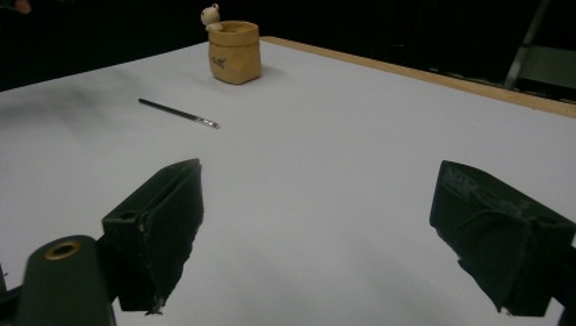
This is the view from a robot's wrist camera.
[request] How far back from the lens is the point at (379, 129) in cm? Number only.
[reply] 33.2
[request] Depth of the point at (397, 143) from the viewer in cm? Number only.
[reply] 30.9
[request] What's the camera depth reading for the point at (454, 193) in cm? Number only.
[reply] 7.9
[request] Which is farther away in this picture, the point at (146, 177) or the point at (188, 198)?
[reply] point at (146, 177)
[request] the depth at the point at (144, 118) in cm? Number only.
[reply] 37.2
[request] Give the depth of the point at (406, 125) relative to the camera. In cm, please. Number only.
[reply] 33.7
